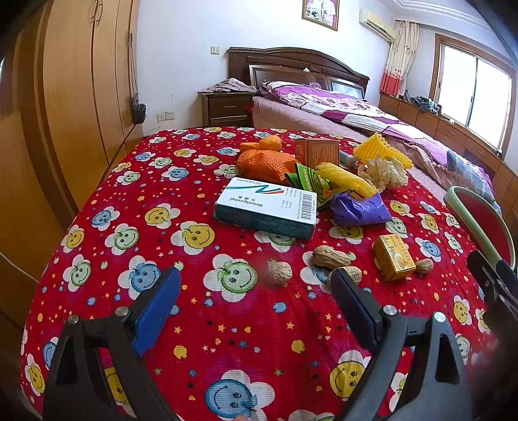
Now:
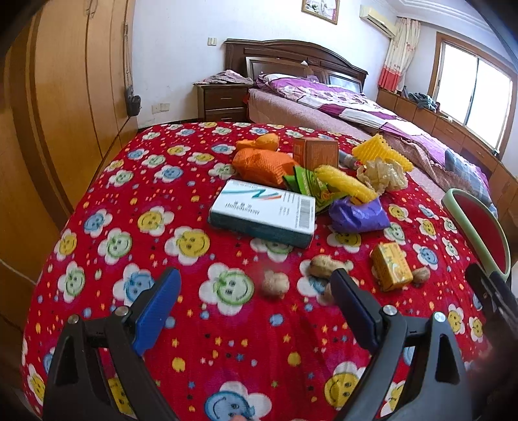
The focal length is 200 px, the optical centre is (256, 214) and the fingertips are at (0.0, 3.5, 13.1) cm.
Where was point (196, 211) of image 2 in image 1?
[202, 207]
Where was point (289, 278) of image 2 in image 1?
[292, 267]
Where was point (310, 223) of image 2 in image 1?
[312, 216]
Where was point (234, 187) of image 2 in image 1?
[238, 183]
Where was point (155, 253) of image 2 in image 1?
[162, 245]
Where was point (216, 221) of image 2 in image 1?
[221, 215]
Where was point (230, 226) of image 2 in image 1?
[234, 219]
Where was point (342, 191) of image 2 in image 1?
[342, 187]
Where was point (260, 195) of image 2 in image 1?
[263, 190]
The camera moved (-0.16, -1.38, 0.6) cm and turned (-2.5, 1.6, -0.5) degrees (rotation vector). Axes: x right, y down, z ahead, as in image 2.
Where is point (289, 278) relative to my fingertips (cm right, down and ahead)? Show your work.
In image 1: (292, 267)
Lens distortion: too large to triangulate
Depth ≈ 14.4 cm
Right of the camera ≈ 2.5 cm
Down from the camera ≈ 4.9 cm
From the fingertips = (right, down, depth) - fingertips = (2.5, 4.9, 14.4) - (0.0, 3.5, 13.1) = (2.5, 1.4, 1.3) cm
If I closed now, would that point be between the fingertips? maybe
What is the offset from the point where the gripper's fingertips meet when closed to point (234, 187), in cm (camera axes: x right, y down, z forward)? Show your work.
In image 1: (238, 183)
Lens distortion: small
With the camera's turn undone = (238, 183) rotated by (2.5, -1.6, 0.5) degrees = (233, 174)
Shift in y = 174 - 187 = -13 px
Pixels from centre = 174 - 214 = -40 px
Depth = (focal length · move down - pixels from centre · move ahead) / shift = (200 · (-1.38) - (-40) · 0.6) / (-13) = (-276 - (-24)) / (-13) = -252 / (-13) = 19.4 cm
Right of the camera = (x - centre x) · depth / focal length = (234 - 256) · 19.4 / 200 = -2.1 cm
Down from the camera = (y - centre y) · depth / focal length = (187 - 214) · 19.4 / 200 = -2.6 cm
From the fingertips = (right, down, depth) - fingertips = (-2.1, -2.6, 19.4) - (0.0, 3.5, 13.1) = (-2.1, -6.1, 6.3) cm
If I closed now, would that point be between the fingertips? no
